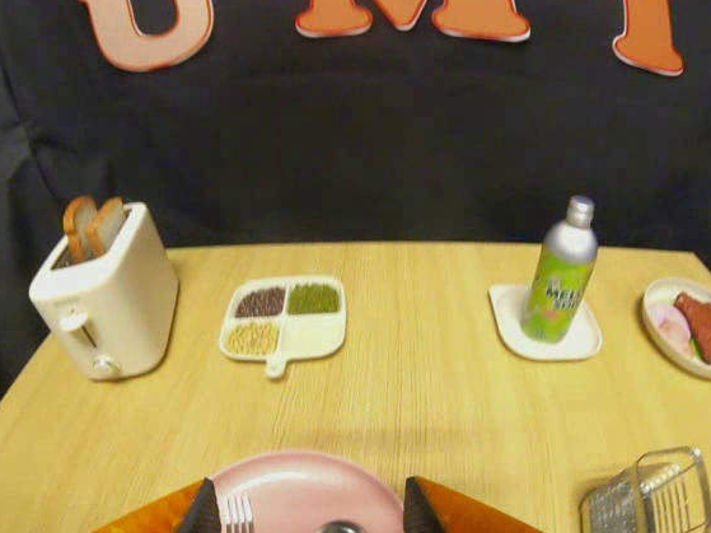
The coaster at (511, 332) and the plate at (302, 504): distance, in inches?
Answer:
Close to 13.2 inches.
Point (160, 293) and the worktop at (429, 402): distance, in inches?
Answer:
Close to 14.6 inches.
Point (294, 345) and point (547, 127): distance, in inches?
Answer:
Close to 22.1 inches.
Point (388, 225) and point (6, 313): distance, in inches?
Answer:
Close to 33.6 inches.
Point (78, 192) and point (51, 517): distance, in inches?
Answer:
Close to 31.3 inches.
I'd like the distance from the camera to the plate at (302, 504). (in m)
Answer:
Depth: 0.297 metres.
